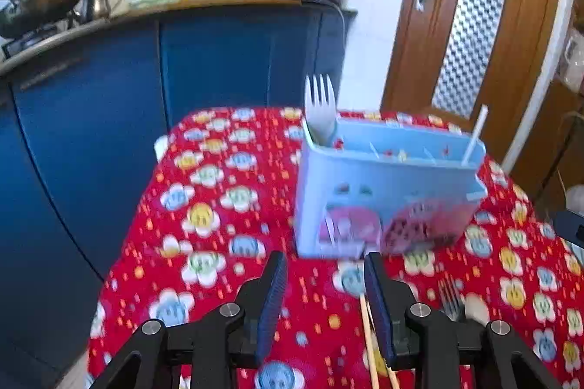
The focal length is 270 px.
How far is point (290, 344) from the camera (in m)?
0.176
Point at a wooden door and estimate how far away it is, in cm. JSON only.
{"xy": [469, 9], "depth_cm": 107.1}
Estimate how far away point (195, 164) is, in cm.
31.8
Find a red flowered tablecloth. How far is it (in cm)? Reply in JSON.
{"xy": [212, 222], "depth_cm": 26.0}
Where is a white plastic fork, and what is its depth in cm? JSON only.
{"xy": [319, 102], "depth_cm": 21.4}
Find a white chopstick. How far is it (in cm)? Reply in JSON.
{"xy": [474, 135], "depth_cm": 26.1}
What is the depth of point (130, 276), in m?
0.183
